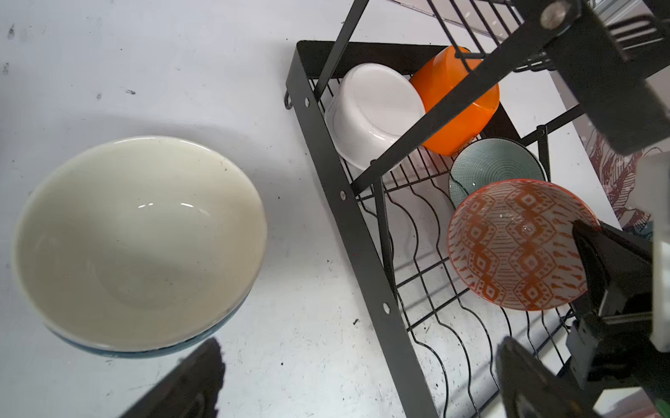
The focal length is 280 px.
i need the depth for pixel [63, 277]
approximately 16.0 centimetres
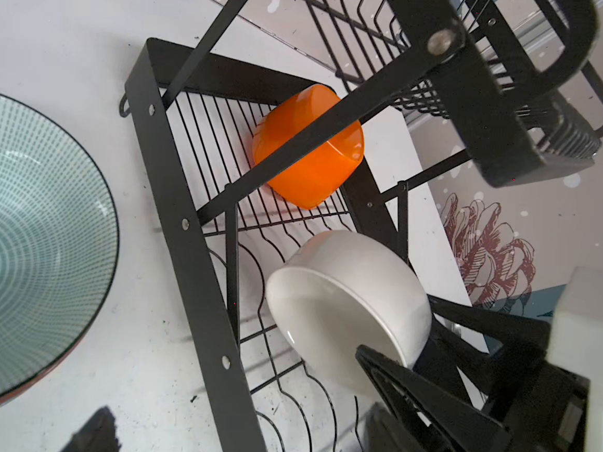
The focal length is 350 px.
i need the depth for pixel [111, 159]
approximately 28.4 centimetres
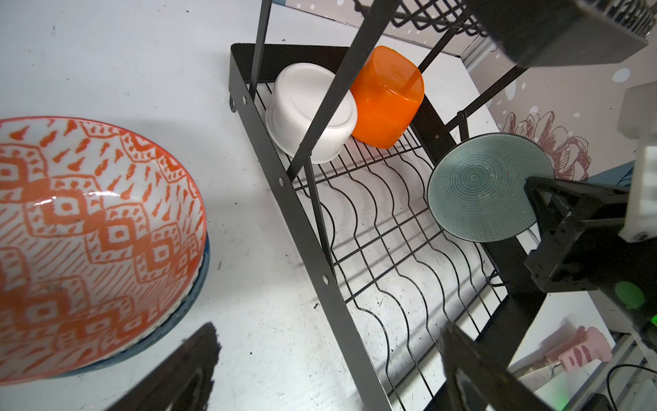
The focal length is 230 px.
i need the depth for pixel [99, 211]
approximately 15.2 centimetres
